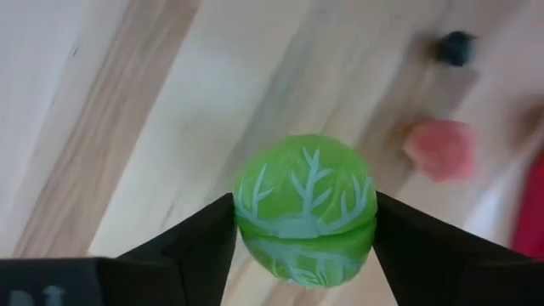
[INFO] the green leafy-patterned vegetable at pixel 305,213 distance to camera: 8.6 cm
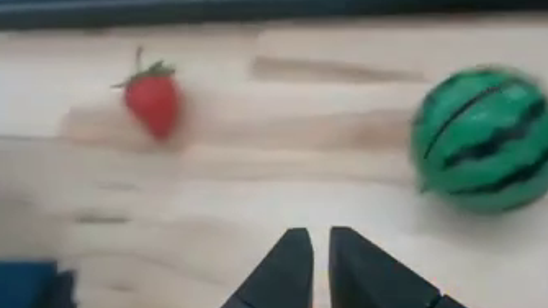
[INFO] the red strawberry at pixel 152,100 distance to camera: 30.4 cm
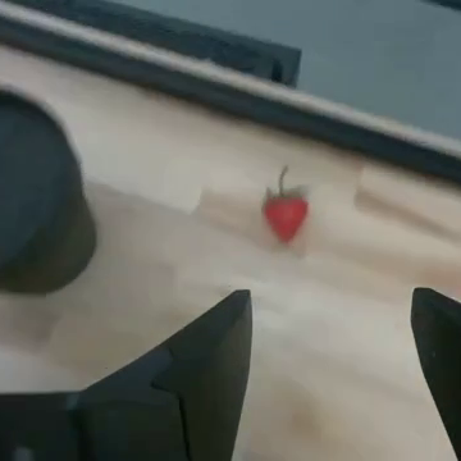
[INFO] the strawberry at pixel 286,214 distance to camera: 30.6 cm
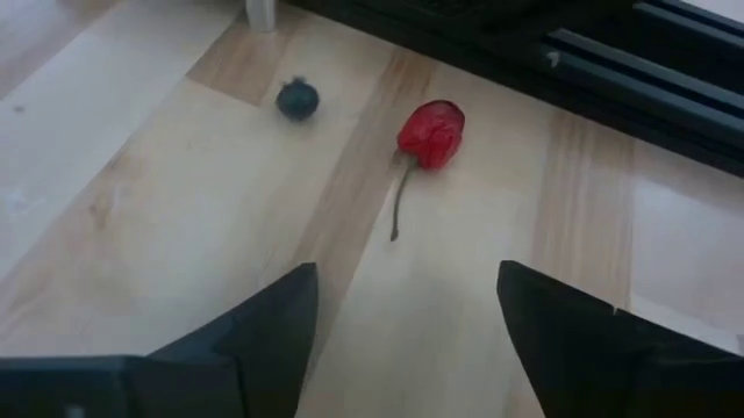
[INFO] the stem at pixel 403,195 distance to camera: 13.0 cm
